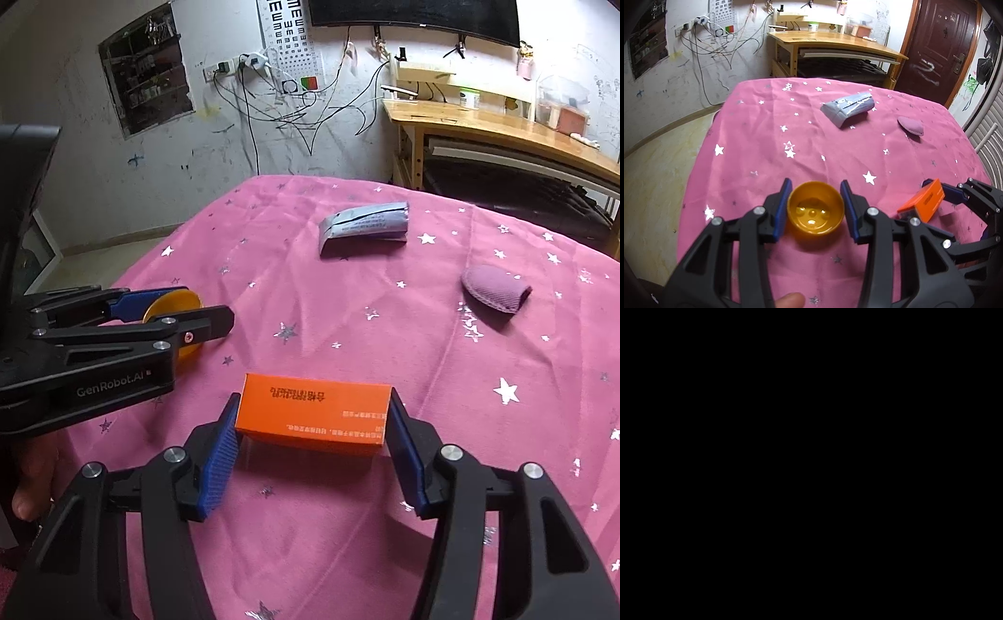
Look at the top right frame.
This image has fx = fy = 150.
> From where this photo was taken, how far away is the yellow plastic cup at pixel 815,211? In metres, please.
Estimated at 0.108 m.
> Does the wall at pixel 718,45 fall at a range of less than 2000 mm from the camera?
Yes.
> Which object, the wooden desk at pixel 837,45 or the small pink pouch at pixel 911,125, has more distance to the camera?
The wooden desk is more distant.
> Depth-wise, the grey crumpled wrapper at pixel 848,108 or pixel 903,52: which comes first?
Should be the grey crumpled wrapper at pixel 848,108.
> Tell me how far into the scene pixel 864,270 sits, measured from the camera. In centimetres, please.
It's about 8.3 cm away.
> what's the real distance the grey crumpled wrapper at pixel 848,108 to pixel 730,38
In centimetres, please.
They're about 136.1 cm apart.
